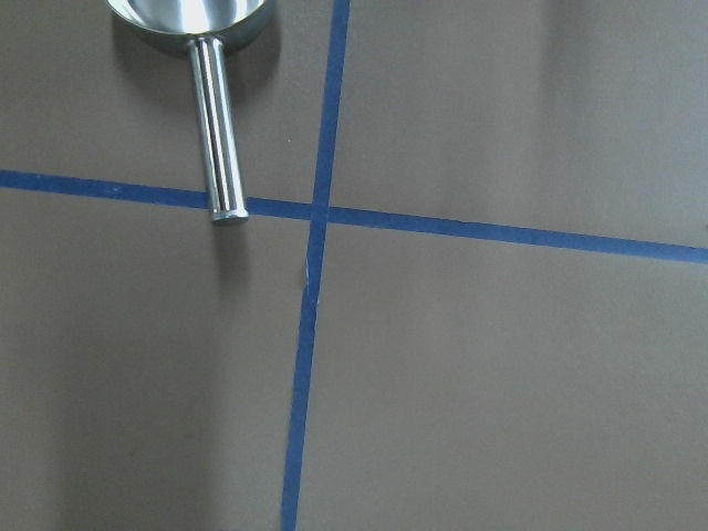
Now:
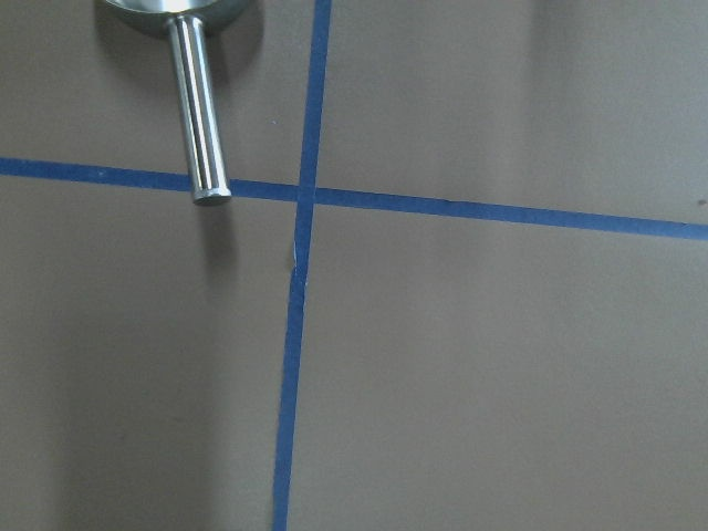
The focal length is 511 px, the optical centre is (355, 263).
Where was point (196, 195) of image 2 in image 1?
[214, 216]
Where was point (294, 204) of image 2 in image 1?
[308, 222]
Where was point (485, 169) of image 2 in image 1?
[496, 191]
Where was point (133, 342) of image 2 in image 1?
[145, 358]
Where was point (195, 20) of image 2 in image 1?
[215, 41]
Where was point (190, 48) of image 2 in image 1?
[210, 69]
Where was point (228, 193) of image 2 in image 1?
[246, 214]
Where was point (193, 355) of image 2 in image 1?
[204, 372]
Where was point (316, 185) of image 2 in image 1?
[330, 204]
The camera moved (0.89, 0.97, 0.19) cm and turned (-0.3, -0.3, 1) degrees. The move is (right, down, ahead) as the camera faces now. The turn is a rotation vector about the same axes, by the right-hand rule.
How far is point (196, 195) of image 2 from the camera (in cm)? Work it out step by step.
In image 1: (214, 216)
Lens distortion: small
With the camera's turn undone = (214, 216) rotated by (0.3, 0.3, -1) degrees = (216, 216)
Disparity in y = 216 - 195 = 21 px
Pixels from centre = 216 - 263 = -47 px
Depth = (focal length * move down - pixels from centre * move ahead) / disparity = (511 * 0.97 - (-47) * 0.19) / 21 = (495.67 - (-8.93)) / 21 = 504.6 / 21 = 24.0 cm
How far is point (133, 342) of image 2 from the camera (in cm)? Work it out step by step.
In image 1: (145, 358)
Lens distortion: small
With the camera's turn undone = (145, 358) rotated by (0.3, 0.3, -1) degrees = (150, 359)
Disparity in x = 150 - 133 = 17 px
Pixels from centre = 150 - 355 = -205 px
Depth = (focal length * move right - pixels from centre * move ahead) / disparity = (511 * 0.89 - (-205) * 0.19) / 17 = (454.79 - (-38.95)) / 17 = 493.74 / 17 = 29.0 cm
